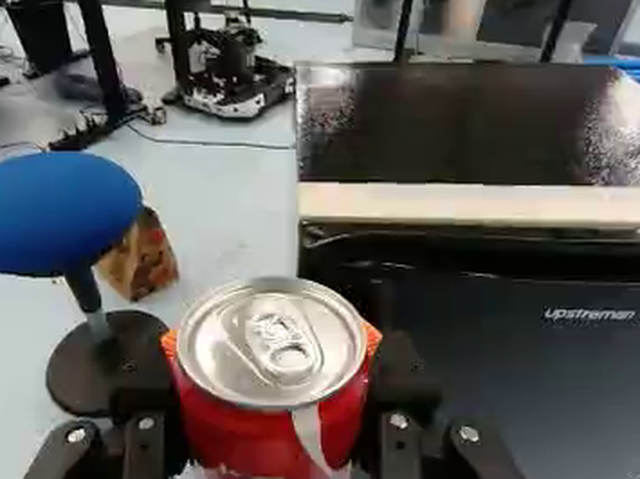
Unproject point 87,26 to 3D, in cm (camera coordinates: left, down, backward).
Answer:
(101.0, -93.1, -178.1)

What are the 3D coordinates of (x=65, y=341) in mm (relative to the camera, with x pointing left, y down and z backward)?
(656, 264, -1041)

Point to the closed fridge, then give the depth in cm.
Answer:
(595, 391), 45.6 cm

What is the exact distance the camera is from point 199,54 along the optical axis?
8.965 ft

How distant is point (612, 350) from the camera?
412 millimetres

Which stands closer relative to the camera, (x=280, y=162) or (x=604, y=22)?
(x=280, y=162)

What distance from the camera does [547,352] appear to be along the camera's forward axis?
1.350ft

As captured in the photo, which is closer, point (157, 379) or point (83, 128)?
point (157, 379)

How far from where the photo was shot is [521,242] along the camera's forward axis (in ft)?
1.152

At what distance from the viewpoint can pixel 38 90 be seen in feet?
8.477

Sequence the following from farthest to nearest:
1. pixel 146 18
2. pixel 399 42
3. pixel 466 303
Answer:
pixel 146 18
pixel 399 42
pixel 466 303

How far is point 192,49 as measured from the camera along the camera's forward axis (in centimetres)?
287.4

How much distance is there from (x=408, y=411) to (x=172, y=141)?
2.173 m

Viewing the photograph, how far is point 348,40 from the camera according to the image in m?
3.489

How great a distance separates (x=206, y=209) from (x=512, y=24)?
248.2cm

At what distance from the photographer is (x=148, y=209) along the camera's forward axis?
3.717ft

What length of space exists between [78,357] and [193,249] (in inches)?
22.28

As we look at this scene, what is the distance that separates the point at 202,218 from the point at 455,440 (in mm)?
1576
